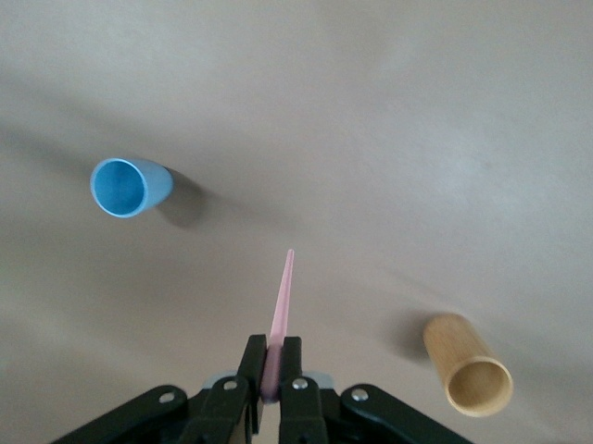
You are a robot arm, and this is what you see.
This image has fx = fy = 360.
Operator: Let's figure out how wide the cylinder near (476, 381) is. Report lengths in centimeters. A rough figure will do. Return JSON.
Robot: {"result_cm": 7}
